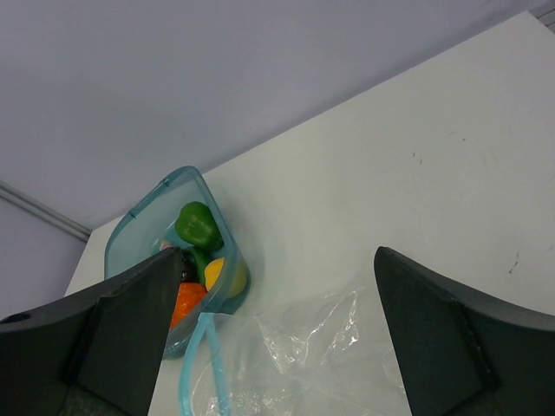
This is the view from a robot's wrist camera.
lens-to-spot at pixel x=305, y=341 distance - 0.42 m
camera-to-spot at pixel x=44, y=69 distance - 0.60 m
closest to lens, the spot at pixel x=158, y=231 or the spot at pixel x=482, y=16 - the spot at pixel x=482, y=16
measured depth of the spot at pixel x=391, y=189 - 0.47 m
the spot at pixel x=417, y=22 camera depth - 0.55 m
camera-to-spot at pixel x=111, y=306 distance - 0.09 m
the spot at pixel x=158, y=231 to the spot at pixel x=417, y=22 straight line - 0.63 m
